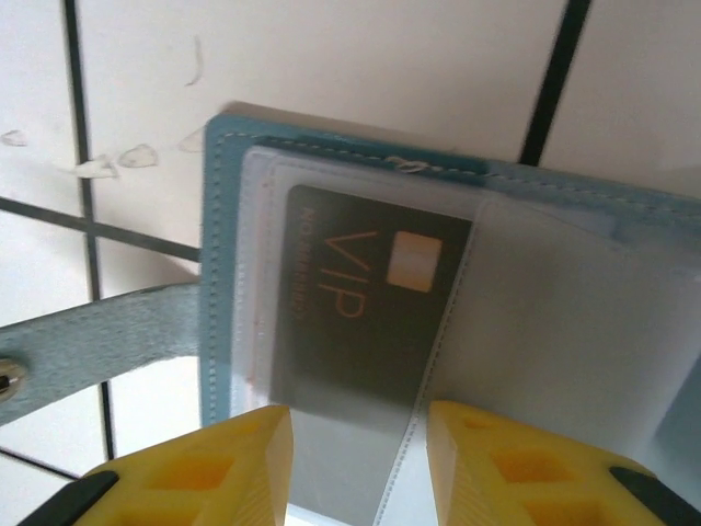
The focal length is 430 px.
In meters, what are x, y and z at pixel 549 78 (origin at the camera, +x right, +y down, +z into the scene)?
(0.035, -0.033, 0.075)

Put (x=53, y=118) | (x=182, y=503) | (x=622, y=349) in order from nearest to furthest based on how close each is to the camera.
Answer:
1. (x=182, y=503)
2. (x=622, y=349)
3. (x=53, y=118)

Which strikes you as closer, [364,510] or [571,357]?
[571,357]

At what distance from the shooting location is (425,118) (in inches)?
3.25

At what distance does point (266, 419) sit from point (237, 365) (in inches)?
1.11

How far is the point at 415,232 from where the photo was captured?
8.0 cm

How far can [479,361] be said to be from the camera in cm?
8.7

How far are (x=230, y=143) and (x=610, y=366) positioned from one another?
0.286 ft

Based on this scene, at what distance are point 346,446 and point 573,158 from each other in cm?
7.9

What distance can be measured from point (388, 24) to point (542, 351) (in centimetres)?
6.8

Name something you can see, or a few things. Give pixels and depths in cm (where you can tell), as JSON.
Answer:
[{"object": "dark credit card", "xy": [351, 307], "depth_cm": 8.9}, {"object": "open slate-blue card holder", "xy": [219, 219], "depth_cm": 9.7}, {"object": "white tiled bench", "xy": [362, 66], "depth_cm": 8.2}, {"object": "clear sleeve", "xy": [526, 362]}]

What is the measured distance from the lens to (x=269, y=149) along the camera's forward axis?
0.280 feet

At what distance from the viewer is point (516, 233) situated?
0.252ft

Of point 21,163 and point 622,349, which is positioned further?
point 21,163

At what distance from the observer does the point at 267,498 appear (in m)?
0.07

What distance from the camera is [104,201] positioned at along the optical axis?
0.11 m

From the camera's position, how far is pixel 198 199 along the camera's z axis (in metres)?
0.10

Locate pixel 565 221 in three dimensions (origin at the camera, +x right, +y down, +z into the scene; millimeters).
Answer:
(38, -8, 75)
